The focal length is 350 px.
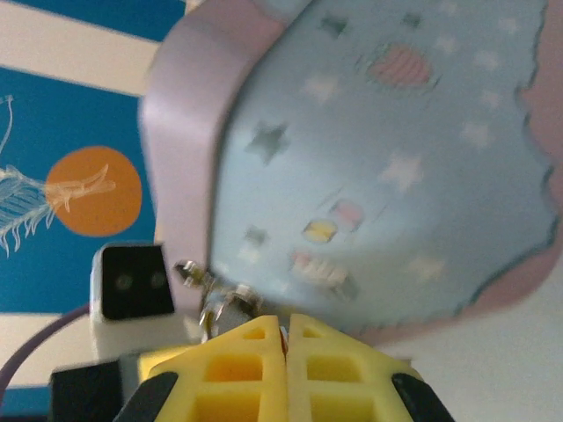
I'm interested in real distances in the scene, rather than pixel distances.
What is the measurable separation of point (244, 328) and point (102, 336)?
0.127 m

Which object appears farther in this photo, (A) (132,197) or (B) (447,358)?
(A) (132,197)

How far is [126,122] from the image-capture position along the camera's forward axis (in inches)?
25.11

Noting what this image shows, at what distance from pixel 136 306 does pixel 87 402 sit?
46 mm

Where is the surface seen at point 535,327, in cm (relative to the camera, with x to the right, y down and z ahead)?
(10.0, 4.6, 13.4)

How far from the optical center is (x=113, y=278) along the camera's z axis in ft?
0.581

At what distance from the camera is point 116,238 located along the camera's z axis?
24.88 inches

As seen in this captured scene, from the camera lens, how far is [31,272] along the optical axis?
1.910ft

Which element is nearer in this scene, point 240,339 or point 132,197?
point 240,339

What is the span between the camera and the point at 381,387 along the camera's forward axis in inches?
2.37

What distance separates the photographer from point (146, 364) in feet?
0.395

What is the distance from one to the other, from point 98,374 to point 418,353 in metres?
0.160

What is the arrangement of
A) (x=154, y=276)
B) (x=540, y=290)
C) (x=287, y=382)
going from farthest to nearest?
(x=154, y=276) > (x=540, y=290) > (x=287, y=382)

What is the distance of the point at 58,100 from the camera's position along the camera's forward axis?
1.963 feet

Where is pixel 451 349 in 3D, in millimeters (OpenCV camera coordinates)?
(85, 69, 167)

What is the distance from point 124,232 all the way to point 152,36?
1.235 feet

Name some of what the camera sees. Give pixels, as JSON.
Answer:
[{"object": "tin", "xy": [378, 158]}, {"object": "padlock", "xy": [218, 298]}]

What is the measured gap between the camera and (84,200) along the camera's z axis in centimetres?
61.3
